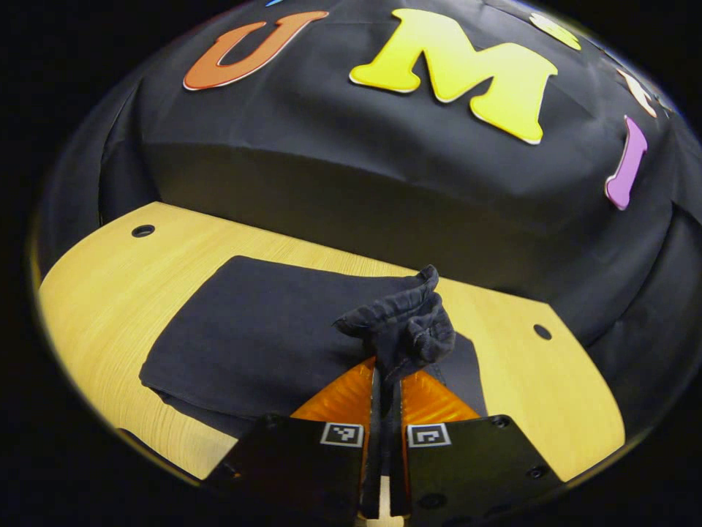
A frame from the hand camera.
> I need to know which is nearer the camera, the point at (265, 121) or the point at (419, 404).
The point at (419, 404).
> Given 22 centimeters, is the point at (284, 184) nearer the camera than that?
No.
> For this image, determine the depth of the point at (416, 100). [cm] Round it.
23 centimeters.
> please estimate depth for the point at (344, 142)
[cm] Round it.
28 centimeters.
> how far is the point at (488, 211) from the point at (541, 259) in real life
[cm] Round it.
19 centimeters.
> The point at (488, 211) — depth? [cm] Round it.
30 centimeters.
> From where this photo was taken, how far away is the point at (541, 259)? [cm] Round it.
35 centimeters.
